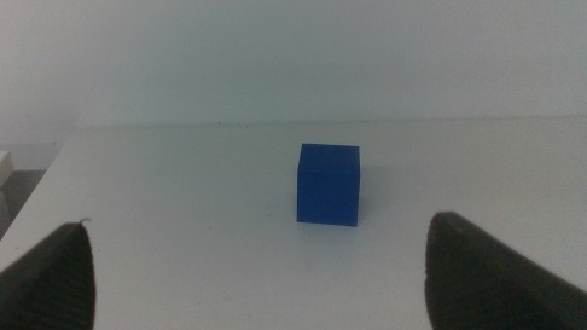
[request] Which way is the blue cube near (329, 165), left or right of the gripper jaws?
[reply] It's right for the blue cube near (329, 165).
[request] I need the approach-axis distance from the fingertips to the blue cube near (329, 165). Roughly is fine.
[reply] Close to 306 millimeters.
